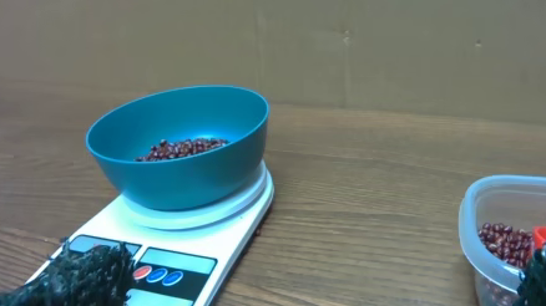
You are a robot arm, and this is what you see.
the scale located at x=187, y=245 L/R of the fingertips:
left
the bowl located at x=198, y=111 distance along gripper axis:
35.4 cm
the bowl located at x=198, y=111 lateral offset from jaws:
left by 15.3 cm
forward TCP travel left to the scale:
19.5 cm
